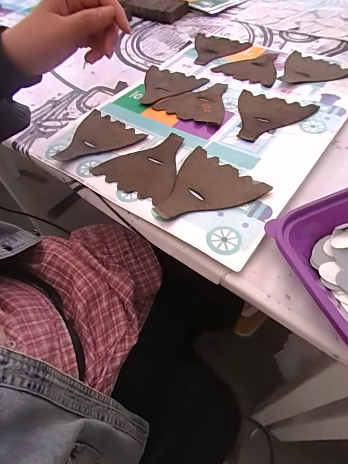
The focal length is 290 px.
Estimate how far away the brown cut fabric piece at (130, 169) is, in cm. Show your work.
Edge pixels: (94, 175), (182, 137)
Real span ≈ 14.2 cm
Span in pixels = sqrt((182 - 94)^2 + (175 - 137)^2) = 96 px
Distance = focal length * real span / span in pixels = 290 * 14.2 / 96 = 42.9 cm
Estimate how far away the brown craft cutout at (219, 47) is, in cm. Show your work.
Edge pixels: (195, 36), (250, 46)
Real span ≈ 12.8 cm
Span in pixels = sqrt((250 - 195)^2 + (46 - 36)^2) = 56 px
Distance = focal length * real span / span in pixels = 290 * 12.8 / 56 = 66.3 cm
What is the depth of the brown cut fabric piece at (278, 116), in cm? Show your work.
Edge pixels: (238, 97), (315, 112)
Real span ≈ 13.1 cm
Span in pixels = sqrt((315 - 238)^2 + (112 - 97)^2) = 78 px
Distance = focal length * real span / span in pixels = 290 * 13.1 / 78 = 48.7 cm
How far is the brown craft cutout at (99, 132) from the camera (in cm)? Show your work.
Edge pixels: (52, 156), (147, 134)
Real span ≈ 15.9 cm
Span in pixels = sqrt((147 - 52)^2 + (156 - 134)^2) = 98 px
Distance = focal length * real span / span in pixels = 290 * 15.9 / 98 = 47.1 cm
